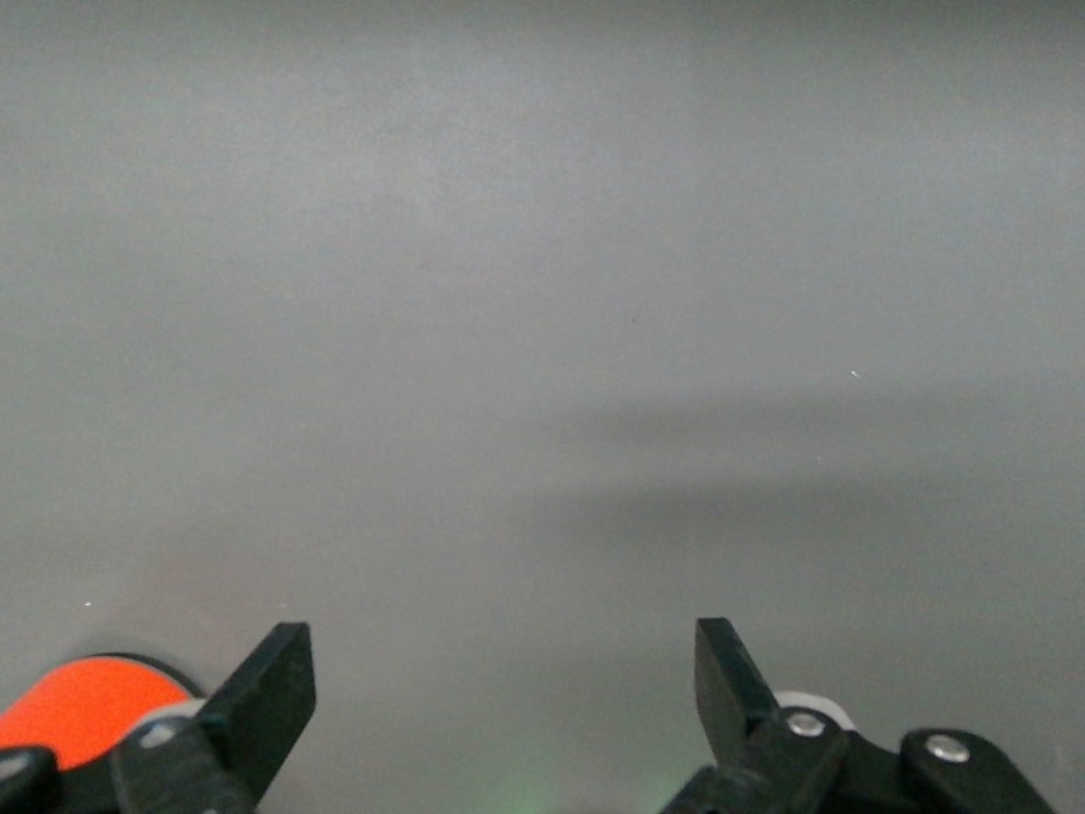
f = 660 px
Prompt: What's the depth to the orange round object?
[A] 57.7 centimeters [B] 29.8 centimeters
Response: A

